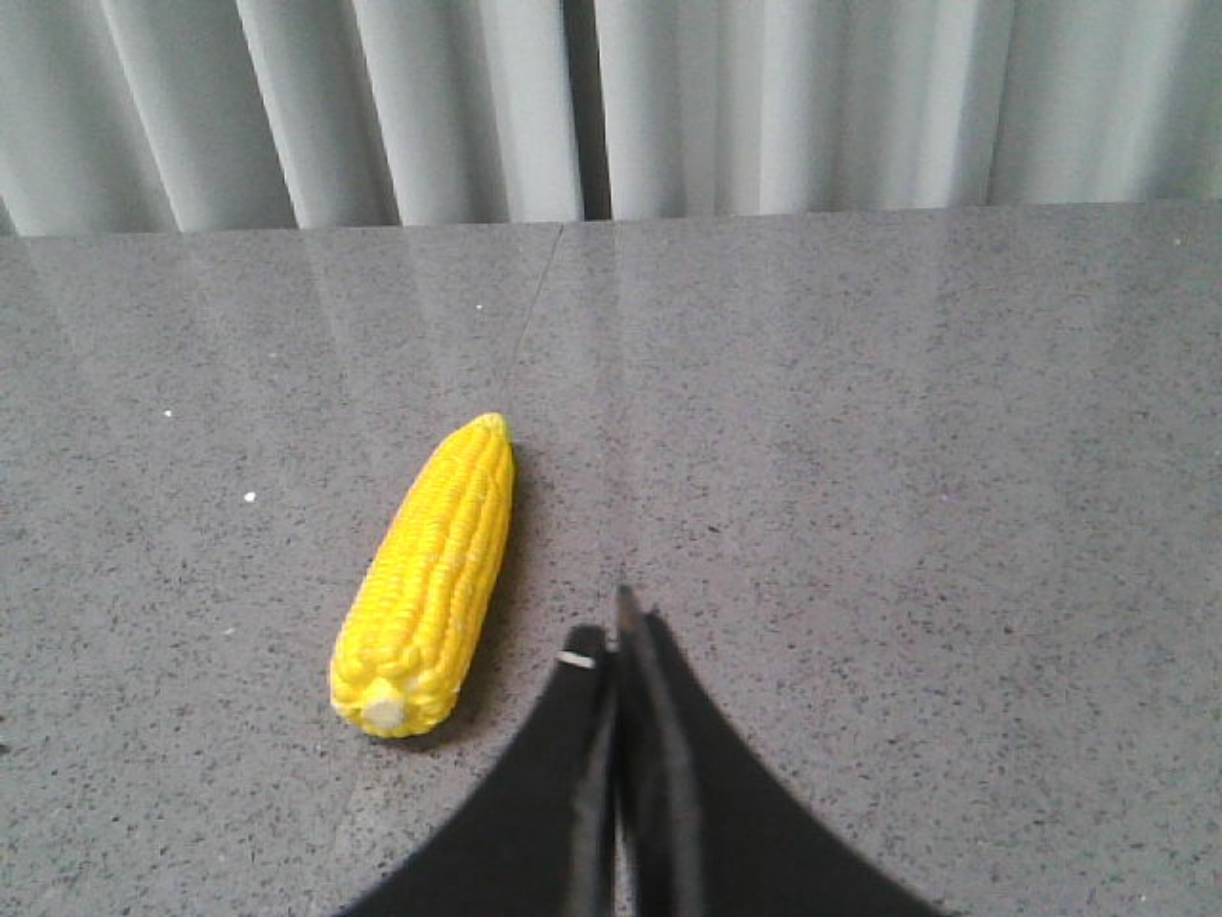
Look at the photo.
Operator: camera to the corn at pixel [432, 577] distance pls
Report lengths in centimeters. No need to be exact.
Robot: 34 centimeters from the camera.
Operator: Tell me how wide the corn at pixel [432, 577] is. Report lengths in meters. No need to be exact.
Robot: I'd say 0.05 meters.
